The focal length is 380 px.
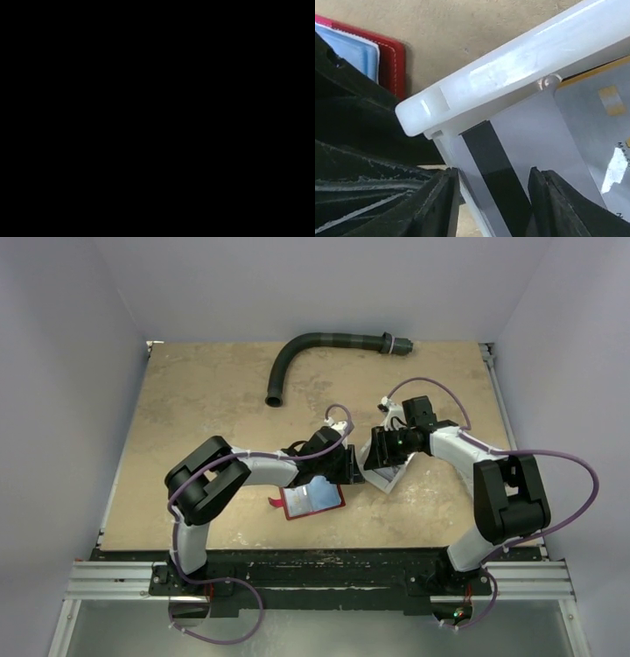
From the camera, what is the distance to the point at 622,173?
14.1 cm

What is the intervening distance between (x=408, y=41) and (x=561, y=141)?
0.108 metres

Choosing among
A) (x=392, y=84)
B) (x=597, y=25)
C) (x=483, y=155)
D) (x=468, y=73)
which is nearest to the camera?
(x=597, y=25)

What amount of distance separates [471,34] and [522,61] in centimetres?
9.5

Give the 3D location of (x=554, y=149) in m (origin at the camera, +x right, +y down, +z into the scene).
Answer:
(0.032, 0.012, 0.145)

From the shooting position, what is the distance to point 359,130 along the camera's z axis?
6.57 inches

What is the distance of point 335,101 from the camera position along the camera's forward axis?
155 millimetres

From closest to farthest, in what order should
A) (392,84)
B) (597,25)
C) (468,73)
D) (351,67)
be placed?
1. (597,25)
2. (468,73)
3. (351,67)
4. (392,84)

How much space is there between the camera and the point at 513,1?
0.168 meters

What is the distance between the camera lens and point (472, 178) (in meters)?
0.143

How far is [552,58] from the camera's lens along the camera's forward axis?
9.3cm

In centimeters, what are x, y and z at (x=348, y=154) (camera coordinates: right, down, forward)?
(-4.4, 1.2, 14.2)

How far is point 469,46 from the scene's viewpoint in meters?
0.189

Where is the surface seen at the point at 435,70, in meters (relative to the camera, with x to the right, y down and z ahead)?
(-0.019, -0.026, 0.206)

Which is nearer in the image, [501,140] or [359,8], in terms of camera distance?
[501,140]

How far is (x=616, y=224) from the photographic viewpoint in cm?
8.4

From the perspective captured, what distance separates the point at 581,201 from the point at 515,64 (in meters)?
0.040

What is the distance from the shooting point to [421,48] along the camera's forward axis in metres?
0.207

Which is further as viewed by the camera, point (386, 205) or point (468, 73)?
point (386, 205)

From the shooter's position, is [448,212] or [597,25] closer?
[597,25]

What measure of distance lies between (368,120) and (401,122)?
0.146 feet

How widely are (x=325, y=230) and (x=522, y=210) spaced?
7.5cm

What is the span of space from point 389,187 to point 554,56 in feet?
0.284
